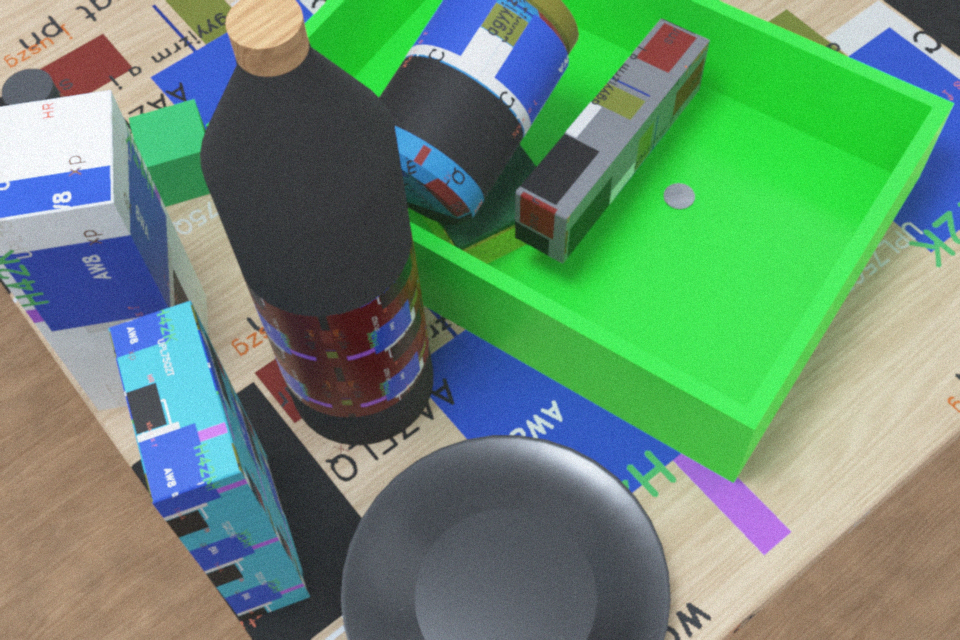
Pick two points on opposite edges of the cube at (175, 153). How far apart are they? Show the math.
Real span ≈ 6.2 cm
Edges: (162, 108), (188, 199)
Apparent span = √((188 - 162)² + (199 - 108)²) = 95 px
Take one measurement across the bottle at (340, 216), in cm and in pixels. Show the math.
Real span ≈ 8.5 cm
Edges: (226, 234), (407, 206)
Apparent span = √((407 - 226)² + (234 - 206)²) = 183 px
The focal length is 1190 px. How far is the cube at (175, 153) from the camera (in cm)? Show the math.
Depth = focal length · real span / apparent span = 1190 · 6.2 / 95 = 77.7 cm
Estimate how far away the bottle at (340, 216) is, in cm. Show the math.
Depth = focal length · real span / apparent span = 1190 · 8.5 / 183 = 55.3 cm
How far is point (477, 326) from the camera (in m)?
0.735
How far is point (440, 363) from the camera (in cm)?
73.8
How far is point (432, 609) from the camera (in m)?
0.658
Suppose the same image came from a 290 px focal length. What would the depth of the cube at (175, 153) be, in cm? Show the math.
Depth = focal length · real span / apparent span = 290 · 6.2 / 95 = 18.9 cm
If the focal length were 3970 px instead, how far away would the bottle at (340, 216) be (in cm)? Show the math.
Depth = focal length · real span / apparent span = 3970 · 8.5 / 183 = 184.4 cm
